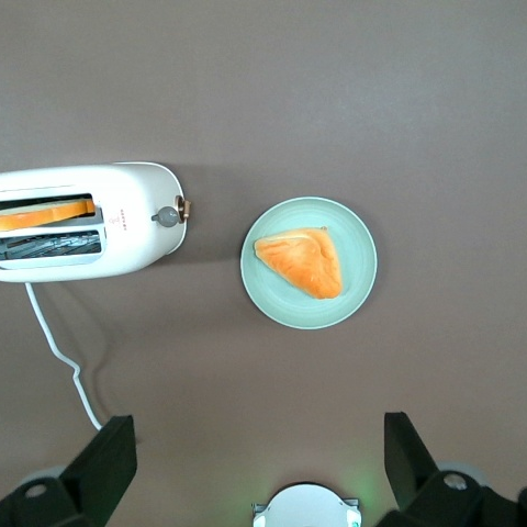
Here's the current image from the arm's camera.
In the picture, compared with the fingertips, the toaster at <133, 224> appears higher.
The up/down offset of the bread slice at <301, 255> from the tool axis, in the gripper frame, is 1 centimetre up.
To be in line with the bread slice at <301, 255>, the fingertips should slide 2 centimetres right.
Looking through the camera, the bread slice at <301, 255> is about 59 centimetres away.
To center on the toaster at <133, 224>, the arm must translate left.
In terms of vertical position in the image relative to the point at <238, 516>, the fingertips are further up.
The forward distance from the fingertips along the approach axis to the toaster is 32 centimetres.
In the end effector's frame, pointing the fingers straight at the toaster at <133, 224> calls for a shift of 17 centimetres left and 6 centimetres up.
